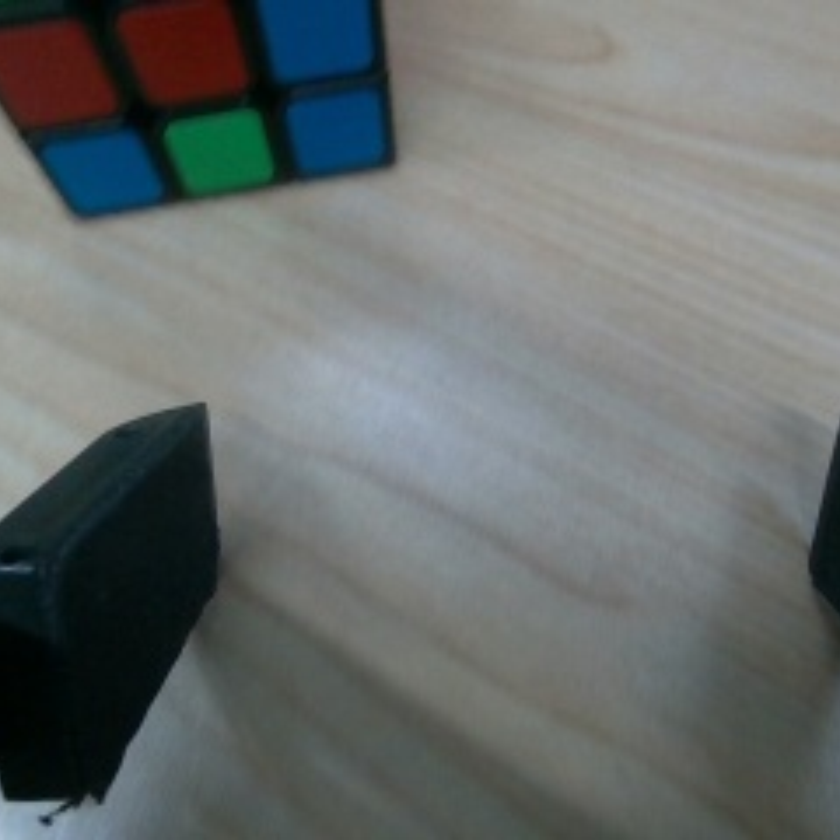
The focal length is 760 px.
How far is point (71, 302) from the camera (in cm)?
11.9
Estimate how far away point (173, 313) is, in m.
0.118
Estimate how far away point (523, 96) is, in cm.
13.9
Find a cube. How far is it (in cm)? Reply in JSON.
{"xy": [176, 99], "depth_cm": 10.9}
